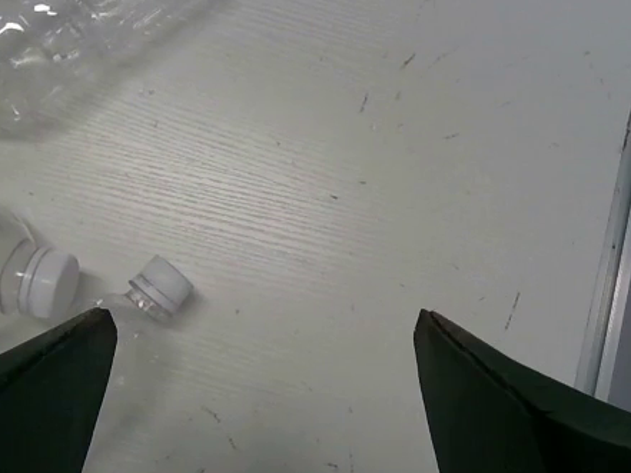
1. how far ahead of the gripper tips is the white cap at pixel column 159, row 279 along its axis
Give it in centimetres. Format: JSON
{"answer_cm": 11.0}
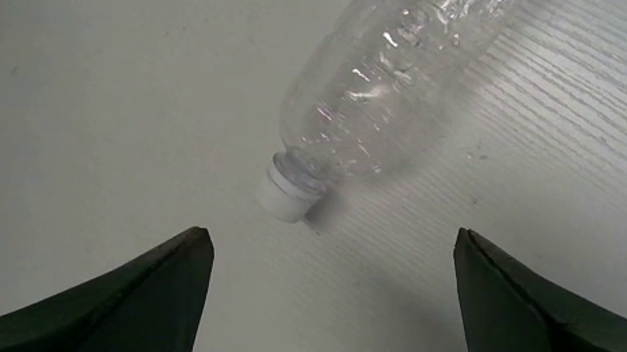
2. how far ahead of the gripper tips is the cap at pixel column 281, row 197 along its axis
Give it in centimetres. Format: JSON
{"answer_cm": 8.0}
